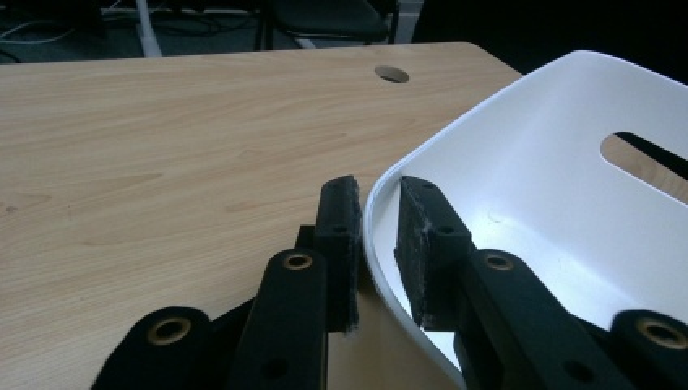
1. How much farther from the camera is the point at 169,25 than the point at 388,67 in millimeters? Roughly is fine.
1251 mm
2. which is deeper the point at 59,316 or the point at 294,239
The point at 294,239
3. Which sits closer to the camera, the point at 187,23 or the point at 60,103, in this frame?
The point at 60,103
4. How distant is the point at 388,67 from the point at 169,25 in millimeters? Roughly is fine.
1701 mm
